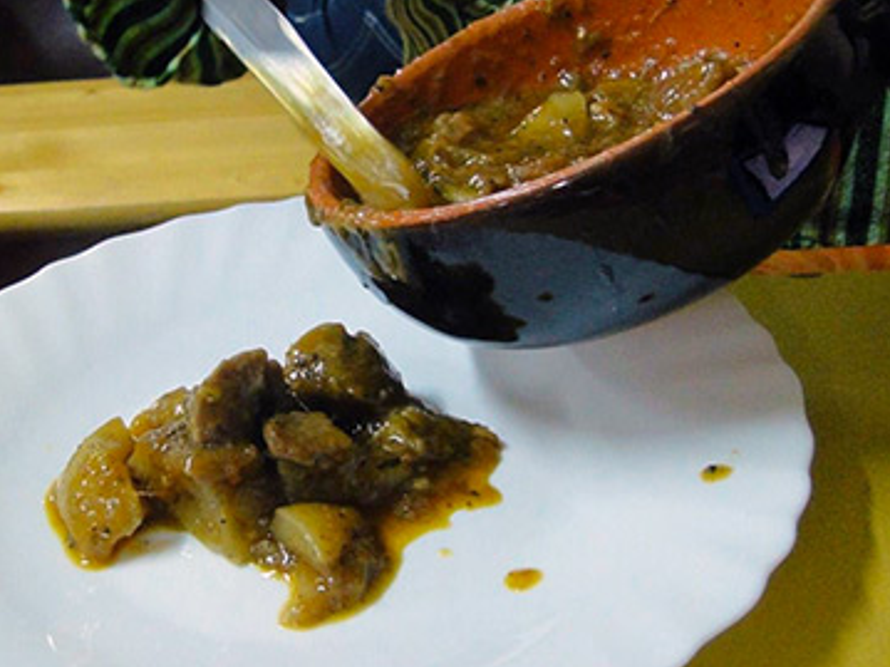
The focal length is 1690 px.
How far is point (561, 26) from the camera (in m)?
0.503
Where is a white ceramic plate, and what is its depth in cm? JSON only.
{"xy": [209, 618], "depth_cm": 43.4}
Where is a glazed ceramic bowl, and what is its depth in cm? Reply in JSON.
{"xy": [655, 174], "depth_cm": 40.3}
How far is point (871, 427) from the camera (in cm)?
48.7
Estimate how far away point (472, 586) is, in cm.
43.1
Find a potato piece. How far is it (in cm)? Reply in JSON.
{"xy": [100, 494], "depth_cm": 45.4}
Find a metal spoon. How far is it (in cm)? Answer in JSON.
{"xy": [291, 68], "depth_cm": 49.0}
